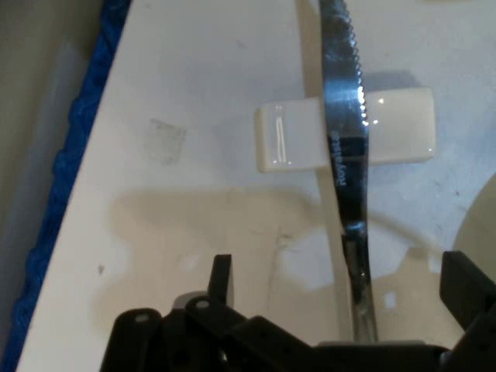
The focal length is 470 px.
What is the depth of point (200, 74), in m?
0.231
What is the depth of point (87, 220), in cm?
23.6
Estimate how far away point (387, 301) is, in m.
0.215
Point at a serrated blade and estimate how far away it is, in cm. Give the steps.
Position in the image: (346, 124)
Endpoints: (333, 172), (367, 168)
Size in pixels = √((367 - 333)² + (172 - 168)²) = 34 px
True size ≈ 1.5 cm
Distance from the camera = focal length · true size / size in pixels = 470 · 1.5 / 34 = 20.7 cm
